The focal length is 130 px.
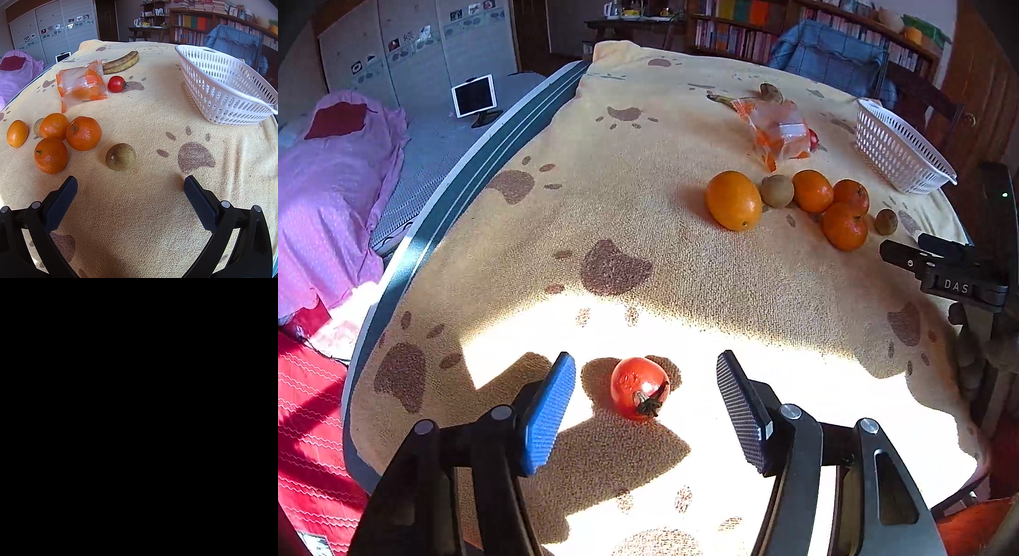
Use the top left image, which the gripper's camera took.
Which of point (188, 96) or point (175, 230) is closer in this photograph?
point (175, 230)

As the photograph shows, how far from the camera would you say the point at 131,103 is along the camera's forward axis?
0.191 m

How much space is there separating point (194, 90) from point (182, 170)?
100 millimetres

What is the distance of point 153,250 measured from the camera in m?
0.079

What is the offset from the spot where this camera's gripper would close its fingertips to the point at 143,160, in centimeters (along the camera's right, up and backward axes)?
(1.3, 1.6, -0.6)

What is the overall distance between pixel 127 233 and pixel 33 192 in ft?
0.369

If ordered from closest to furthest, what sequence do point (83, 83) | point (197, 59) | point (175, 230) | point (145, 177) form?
point (175, 230), point (145, 177), point (83, 83), point (197, 59)

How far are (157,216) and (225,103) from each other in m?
0.125

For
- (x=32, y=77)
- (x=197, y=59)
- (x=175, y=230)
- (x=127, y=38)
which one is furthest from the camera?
(x=127, y=38)

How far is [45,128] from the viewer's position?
12.8 centimetres

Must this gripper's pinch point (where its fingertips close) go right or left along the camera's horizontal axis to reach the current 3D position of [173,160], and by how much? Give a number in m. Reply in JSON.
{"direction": "right", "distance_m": 0.044}

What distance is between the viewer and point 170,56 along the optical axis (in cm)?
32.1

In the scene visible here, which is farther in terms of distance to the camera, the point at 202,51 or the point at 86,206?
the point at 202,51

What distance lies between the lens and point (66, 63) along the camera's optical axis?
0.335 meters

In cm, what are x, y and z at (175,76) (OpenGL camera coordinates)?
(7.6, 12.6, -23.9)

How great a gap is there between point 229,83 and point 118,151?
26.5cm

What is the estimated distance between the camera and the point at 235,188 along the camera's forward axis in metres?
0.107

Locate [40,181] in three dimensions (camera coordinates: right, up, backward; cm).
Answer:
(-11.1, -4.9, -11.4)

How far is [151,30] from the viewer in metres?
1.491

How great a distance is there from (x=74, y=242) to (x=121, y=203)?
60 mm

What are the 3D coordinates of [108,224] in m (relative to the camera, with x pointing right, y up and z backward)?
(-0.025, -0.074, -0.095)

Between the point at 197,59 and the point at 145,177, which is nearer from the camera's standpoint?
the point at 145,177

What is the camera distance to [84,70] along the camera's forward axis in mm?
164

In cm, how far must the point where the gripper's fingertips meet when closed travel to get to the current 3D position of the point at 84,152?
6.0

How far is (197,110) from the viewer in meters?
0.179

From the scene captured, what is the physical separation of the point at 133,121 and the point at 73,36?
3779 mm

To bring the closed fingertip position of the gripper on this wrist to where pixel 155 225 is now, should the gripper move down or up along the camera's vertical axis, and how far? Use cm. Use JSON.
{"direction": "down", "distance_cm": 3.5}
